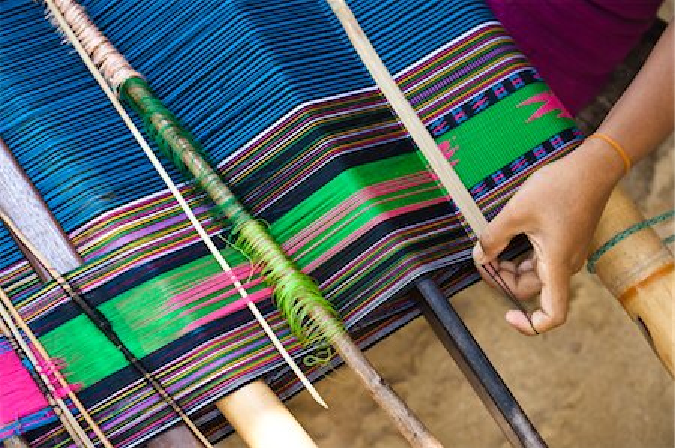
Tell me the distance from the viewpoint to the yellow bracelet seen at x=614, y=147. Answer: I'd say 104.3 cm.
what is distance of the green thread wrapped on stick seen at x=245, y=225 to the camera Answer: About 107.0 cm.
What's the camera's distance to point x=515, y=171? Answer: Its depth is about 110.4 cm.
